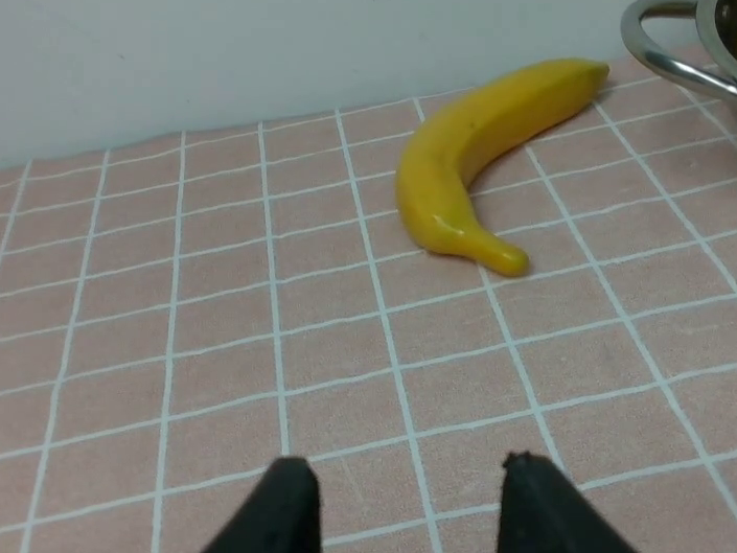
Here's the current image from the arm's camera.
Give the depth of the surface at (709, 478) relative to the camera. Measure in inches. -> ~11.9 in
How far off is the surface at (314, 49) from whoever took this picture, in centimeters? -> ~53.4 cm
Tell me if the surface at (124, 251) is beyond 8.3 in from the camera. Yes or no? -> Yes
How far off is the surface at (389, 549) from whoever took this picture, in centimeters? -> ~29.9 cm
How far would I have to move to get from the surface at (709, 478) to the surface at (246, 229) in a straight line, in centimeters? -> ~25.1 cm
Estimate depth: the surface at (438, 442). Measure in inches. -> ~13.1 in
